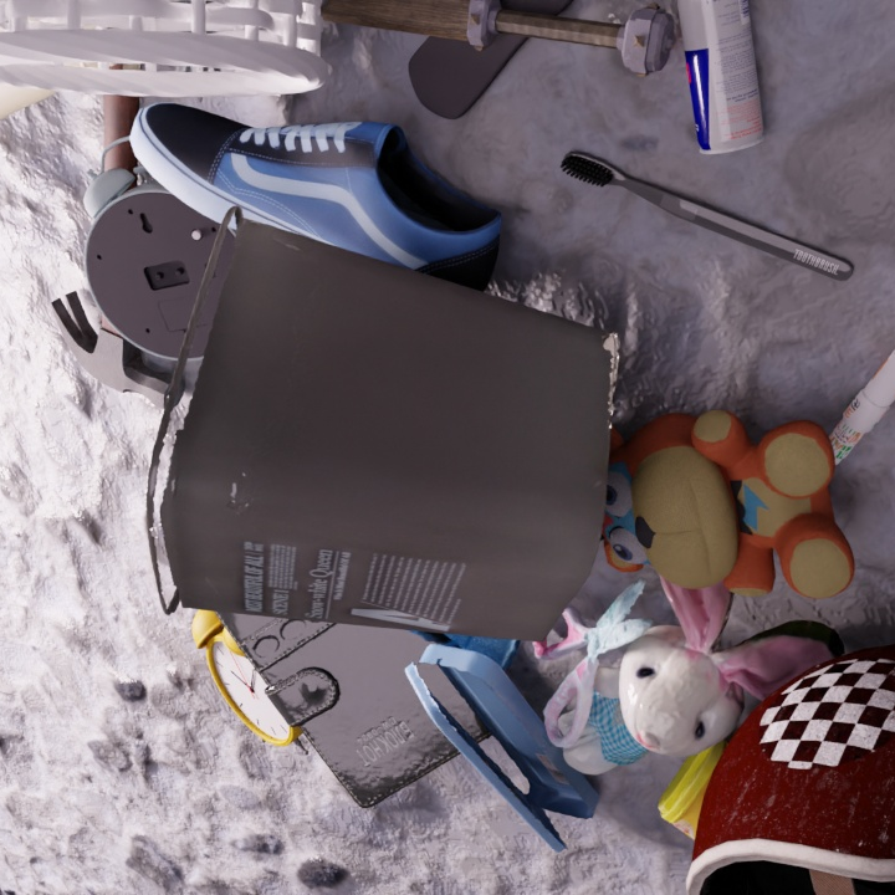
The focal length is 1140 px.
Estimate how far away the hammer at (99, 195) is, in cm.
81.9
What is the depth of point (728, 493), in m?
0.606
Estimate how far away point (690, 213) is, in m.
0.610
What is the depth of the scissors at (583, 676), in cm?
72.4
